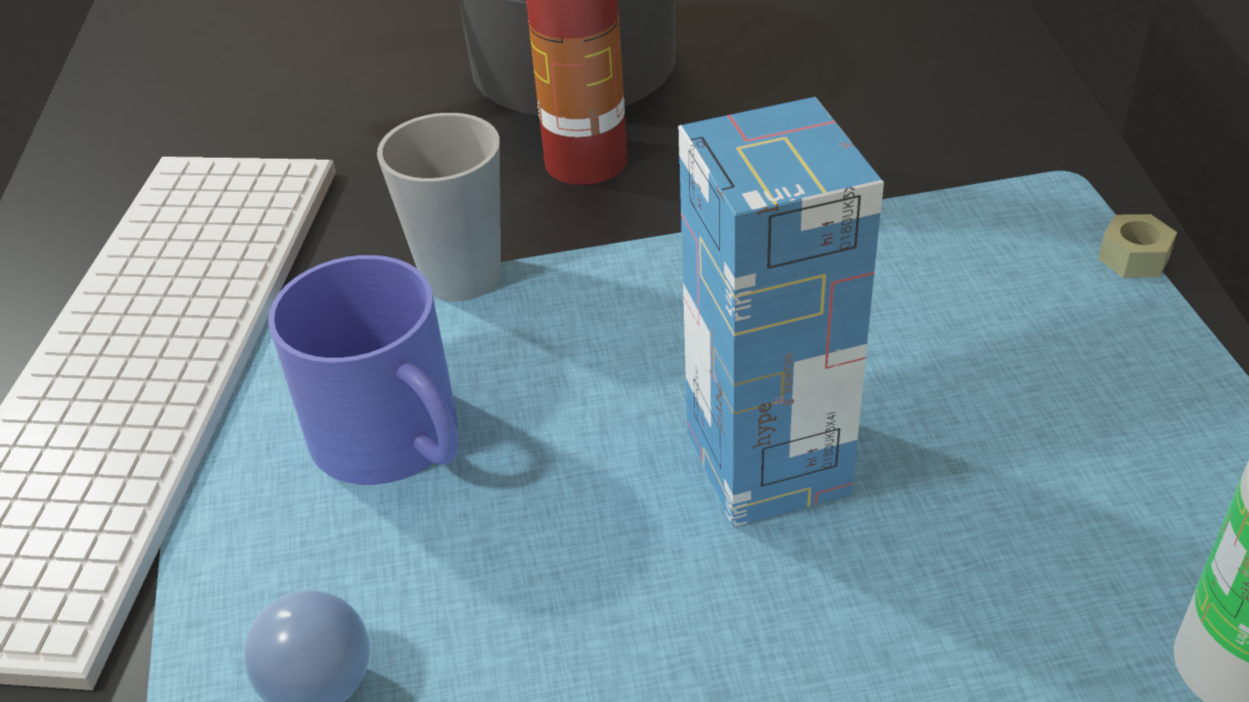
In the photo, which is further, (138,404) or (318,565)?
(138,404)

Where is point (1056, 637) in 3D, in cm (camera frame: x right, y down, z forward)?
(20.6, 13.7, 61.1)

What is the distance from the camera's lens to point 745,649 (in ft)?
2.018

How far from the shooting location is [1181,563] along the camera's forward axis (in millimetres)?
639

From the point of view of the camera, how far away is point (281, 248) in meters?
0.850

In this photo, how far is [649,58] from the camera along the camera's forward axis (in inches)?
38.28

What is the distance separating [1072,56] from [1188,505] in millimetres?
1962

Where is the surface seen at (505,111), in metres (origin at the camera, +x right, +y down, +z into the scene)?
(-0.091, -0.184, 0.986)

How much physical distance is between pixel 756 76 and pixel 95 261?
0.505m

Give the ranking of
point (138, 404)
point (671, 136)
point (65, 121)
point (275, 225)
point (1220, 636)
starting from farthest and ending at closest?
point (65, 121) > point (671, 136) > point (275, 225) > point (138, 404) > point (1220, 636)

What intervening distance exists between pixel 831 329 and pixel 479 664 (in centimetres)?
23.2

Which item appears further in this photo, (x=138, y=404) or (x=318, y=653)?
(x=138, y=404)

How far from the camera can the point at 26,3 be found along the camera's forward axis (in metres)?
2.828

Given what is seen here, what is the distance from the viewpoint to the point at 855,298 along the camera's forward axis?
586mm

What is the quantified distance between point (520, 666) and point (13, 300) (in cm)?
46.1

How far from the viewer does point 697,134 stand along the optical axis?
57.9 centimetres

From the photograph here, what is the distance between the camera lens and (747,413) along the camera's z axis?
616 millimetres
